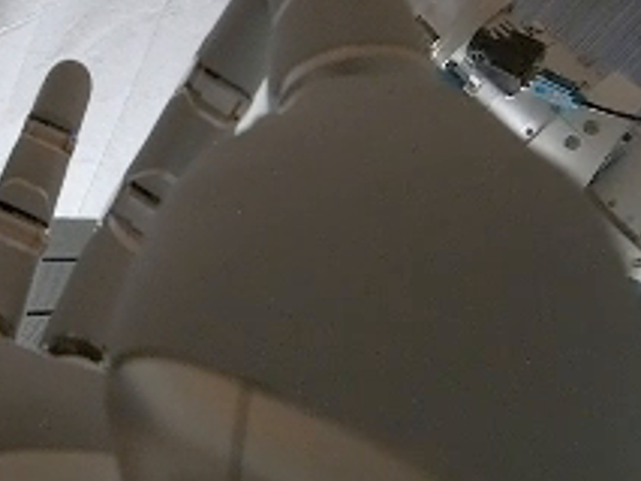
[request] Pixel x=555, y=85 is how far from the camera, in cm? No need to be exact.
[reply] 49 centimeters.
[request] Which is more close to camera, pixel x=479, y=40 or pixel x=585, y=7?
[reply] Pixel x=479, y=40.
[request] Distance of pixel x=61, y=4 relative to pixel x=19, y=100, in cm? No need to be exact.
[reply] 16 centimeters.
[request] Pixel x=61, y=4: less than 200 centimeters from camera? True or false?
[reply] True.
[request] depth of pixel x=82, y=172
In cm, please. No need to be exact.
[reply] 112 centimeters.
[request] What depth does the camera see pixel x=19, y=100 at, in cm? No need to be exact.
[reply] 92 centimeters.
